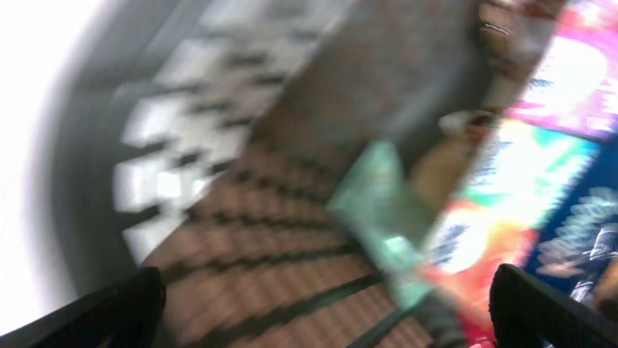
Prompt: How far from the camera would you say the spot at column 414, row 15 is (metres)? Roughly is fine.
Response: Approximately 0.24 metres

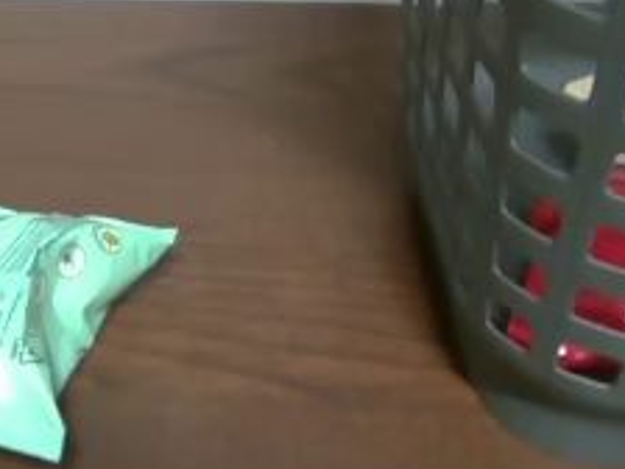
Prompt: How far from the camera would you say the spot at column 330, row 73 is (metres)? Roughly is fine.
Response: Approximately 0.53 metres

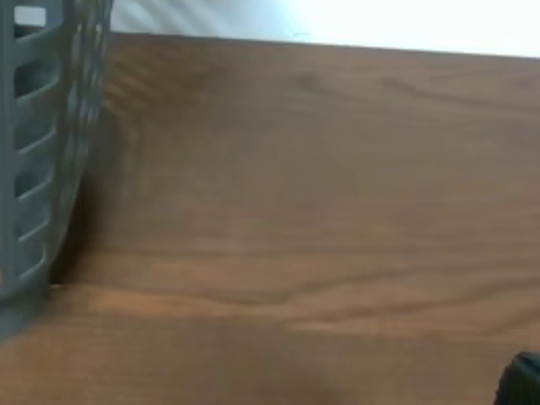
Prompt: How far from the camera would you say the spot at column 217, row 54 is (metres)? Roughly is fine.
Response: Approximately 0.58 metres

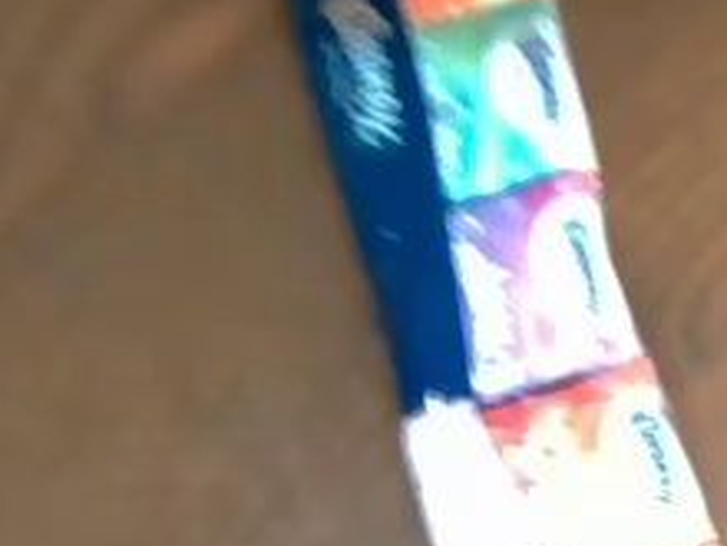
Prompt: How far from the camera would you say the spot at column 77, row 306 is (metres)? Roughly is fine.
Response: Approximately 0.34 metres

